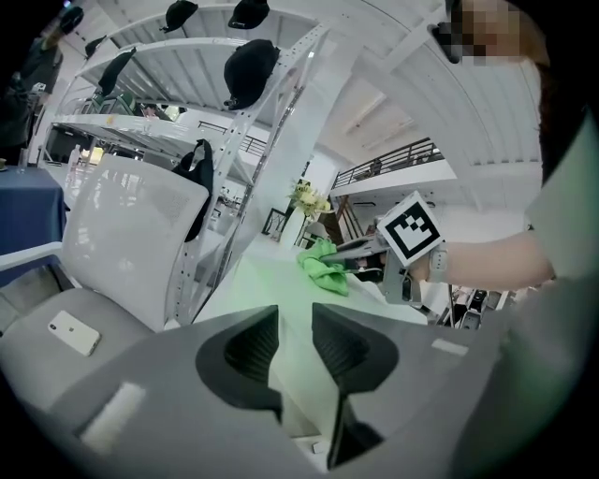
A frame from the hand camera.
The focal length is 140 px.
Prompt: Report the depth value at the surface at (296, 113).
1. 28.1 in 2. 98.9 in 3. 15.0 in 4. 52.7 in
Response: 1

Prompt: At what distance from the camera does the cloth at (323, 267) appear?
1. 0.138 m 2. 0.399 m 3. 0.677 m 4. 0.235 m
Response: 4

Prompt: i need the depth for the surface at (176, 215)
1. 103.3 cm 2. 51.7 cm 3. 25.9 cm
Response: 3

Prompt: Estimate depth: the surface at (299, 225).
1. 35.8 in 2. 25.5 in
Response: 2

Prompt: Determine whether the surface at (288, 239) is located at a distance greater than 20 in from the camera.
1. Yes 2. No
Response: 1

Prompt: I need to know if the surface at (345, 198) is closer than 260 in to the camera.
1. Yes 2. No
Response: 1

